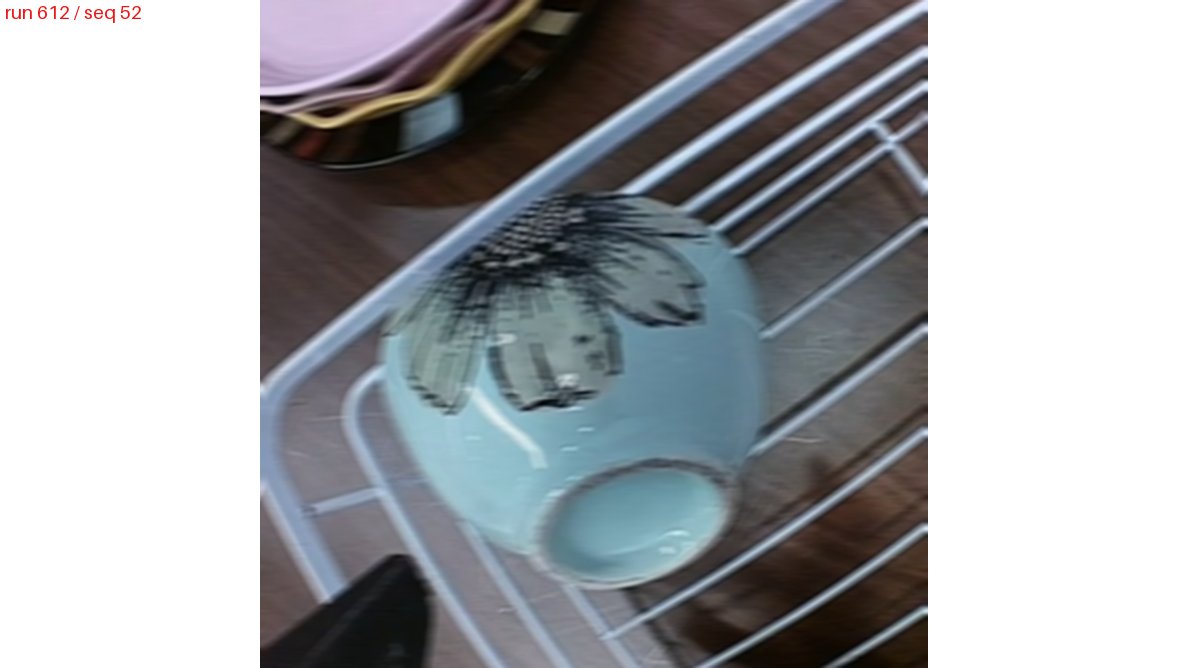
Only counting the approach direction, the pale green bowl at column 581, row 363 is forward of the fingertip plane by 54 mm.
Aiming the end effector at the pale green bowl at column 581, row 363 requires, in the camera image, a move up.
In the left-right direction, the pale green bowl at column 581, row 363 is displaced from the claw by 24 mm to the left.
